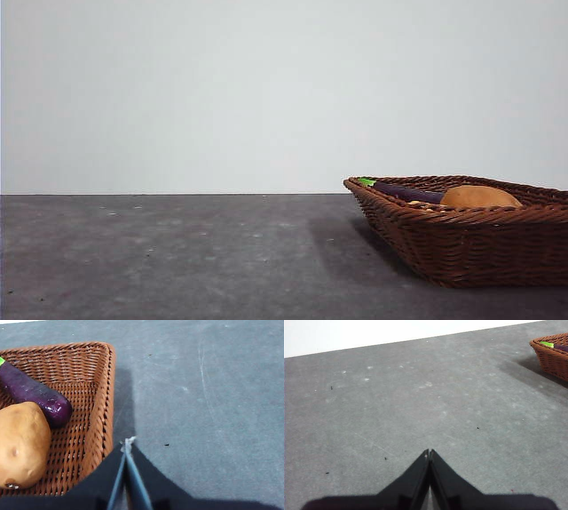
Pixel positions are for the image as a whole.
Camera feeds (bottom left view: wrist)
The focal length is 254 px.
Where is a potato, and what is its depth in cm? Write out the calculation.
Pixel: (15, 446)
Edge pixels: (6, 489), (22, 403)
Size in pixels = sqrt((22 - 6)**2 + (489 - 403)**2) = 87 px
Physical size ~ 8.2 cm
Depth = focal length * physical size / size in pixels = 254 * 8.2 / 87 = 23.9 cm
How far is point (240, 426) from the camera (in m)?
0.306
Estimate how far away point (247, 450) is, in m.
0.276
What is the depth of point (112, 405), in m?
0.265
